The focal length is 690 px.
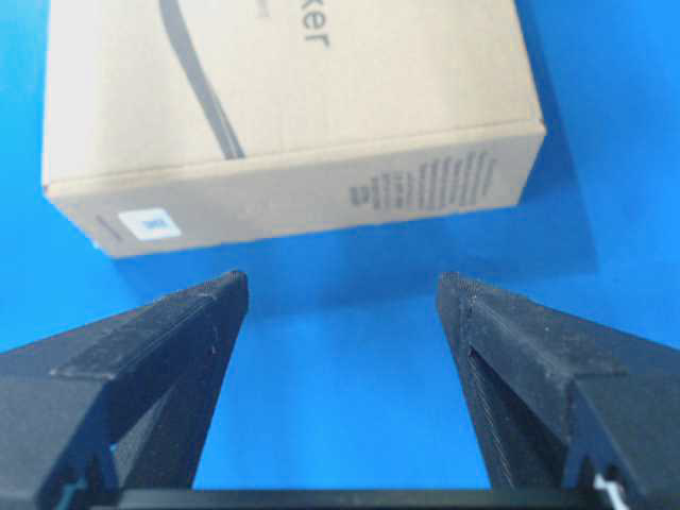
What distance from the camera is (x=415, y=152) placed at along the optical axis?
0.917 feet

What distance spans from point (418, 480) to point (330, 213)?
126mm

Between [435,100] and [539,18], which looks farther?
[539,18]

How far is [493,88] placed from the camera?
0.282 meters

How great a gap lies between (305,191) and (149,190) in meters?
0.066

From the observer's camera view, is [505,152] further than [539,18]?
No

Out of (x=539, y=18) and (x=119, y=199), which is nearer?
(x=119, y=199)

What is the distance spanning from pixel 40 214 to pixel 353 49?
0.595ft

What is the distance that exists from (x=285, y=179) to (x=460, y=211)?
9.7 centimetres

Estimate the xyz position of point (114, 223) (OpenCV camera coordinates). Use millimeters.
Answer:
(-98, -18, 306)

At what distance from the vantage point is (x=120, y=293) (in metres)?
0.338

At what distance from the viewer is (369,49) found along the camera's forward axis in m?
0.291

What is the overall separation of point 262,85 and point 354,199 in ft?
0.211

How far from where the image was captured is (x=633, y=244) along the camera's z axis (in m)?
0.330

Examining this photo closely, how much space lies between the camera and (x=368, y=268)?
1.099 feet

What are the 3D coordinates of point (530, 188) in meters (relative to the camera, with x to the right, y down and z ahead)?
(0.097, -0.038, 0.344)

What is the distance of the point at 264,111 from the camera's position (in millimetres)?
284

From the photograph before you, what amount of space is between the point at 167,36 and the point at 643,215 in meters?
0.237

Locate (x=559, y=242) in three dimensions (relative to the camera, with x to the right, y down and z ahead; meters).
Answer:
(0.108, -0.011, 0.334)

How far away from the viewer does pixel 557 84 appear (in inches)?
14.17

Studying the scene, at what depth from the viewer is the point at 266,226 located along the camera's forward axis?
328mm
